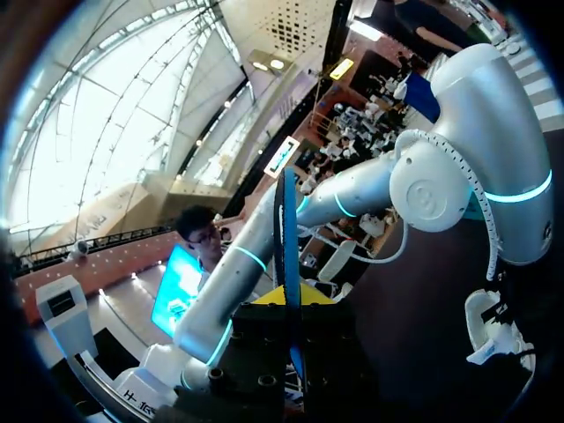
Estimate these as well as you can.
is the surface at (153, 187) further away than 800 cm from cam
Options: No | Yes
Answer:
No
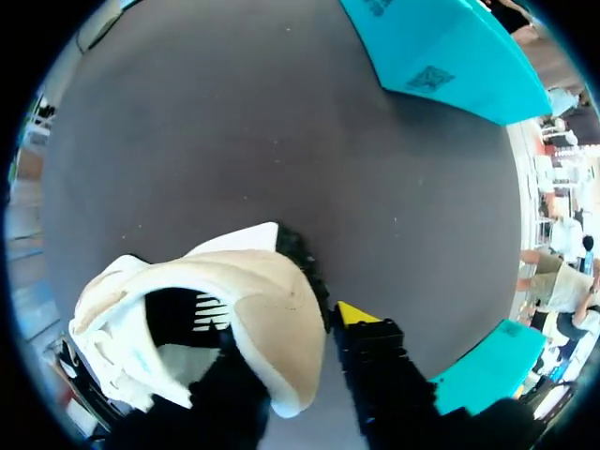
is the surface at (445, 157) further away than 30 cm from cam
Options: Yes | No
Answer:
No
